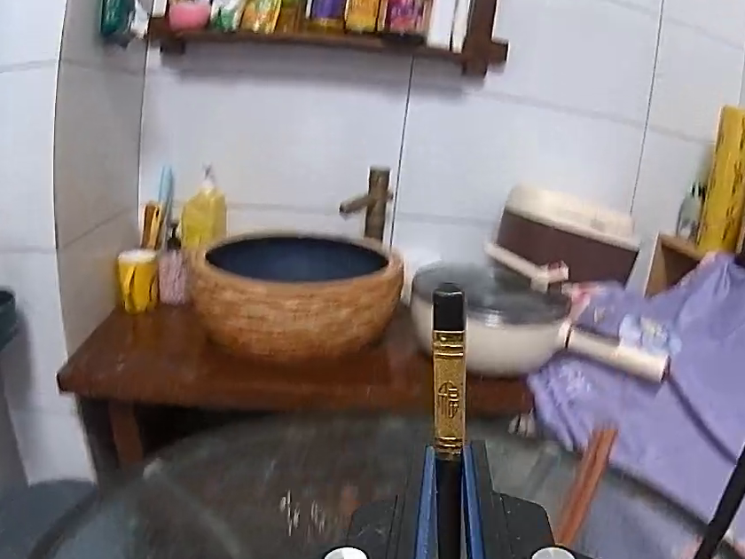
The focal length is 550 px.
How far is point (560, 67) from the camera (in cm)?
115.8
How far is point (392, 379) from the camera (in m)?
0.864
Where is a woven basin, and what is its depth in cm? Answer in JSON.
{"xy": [286, 298], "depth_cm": 78.0}
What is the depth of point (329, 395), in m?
0.800
